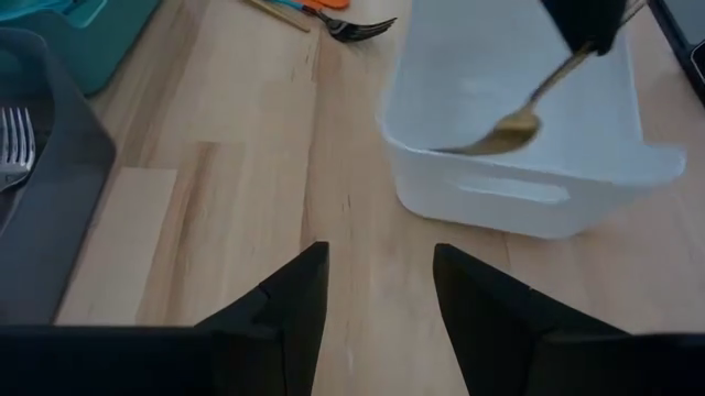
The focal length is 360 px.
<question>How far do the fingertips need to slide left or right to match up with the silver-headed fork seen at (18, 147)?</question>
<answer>Roughly 0.251 metres left for the silver-headed fork seen at (18, 147).</answer>
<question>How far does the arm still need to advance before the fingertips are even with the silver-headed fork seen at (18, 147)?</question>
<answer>About 0.152 metres, forward only.</answer>
